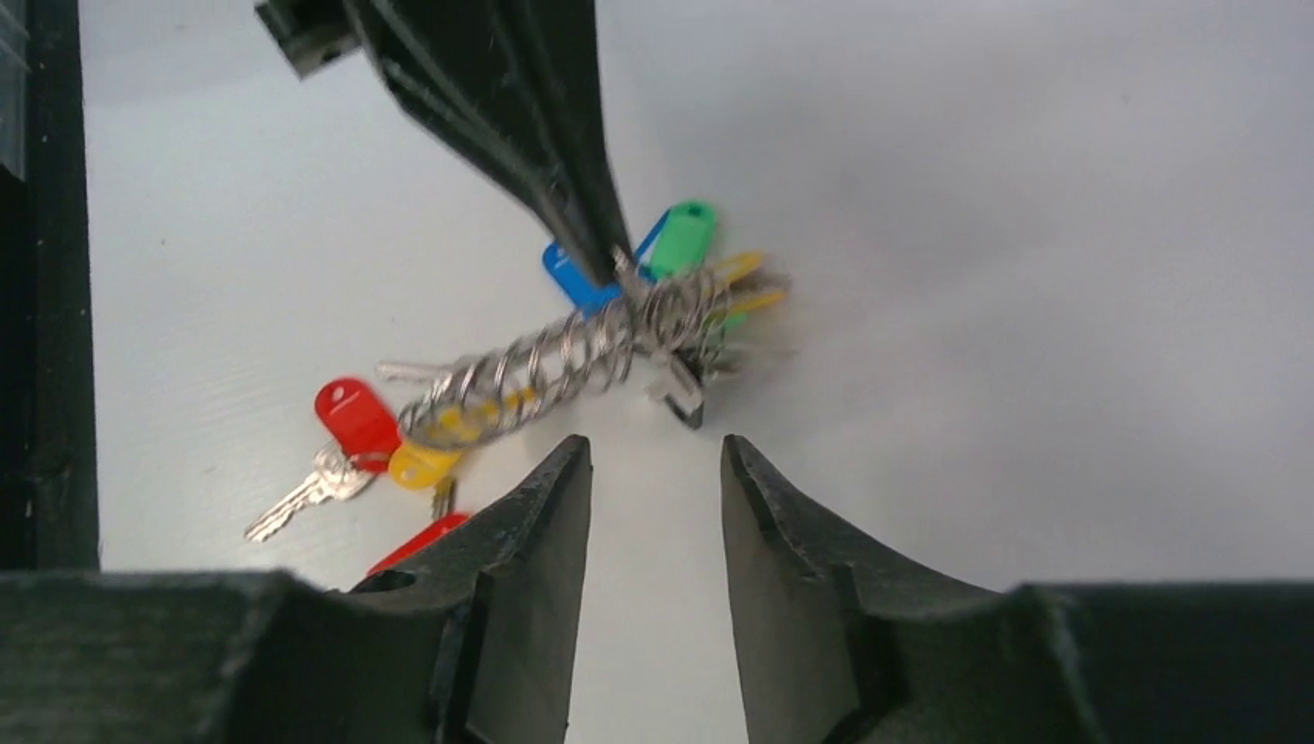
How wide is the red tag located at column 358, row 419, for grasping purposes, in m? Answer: roughly 0.023 m
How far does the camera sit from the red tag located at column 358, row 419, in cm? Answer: roughly 26.7 cm
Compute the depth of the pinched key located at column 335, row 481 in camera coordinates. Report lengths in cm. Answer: roughly 26.0 cm
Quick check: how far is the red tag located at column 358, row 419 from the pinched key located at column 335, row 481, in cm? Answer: roughly 2.6 cm
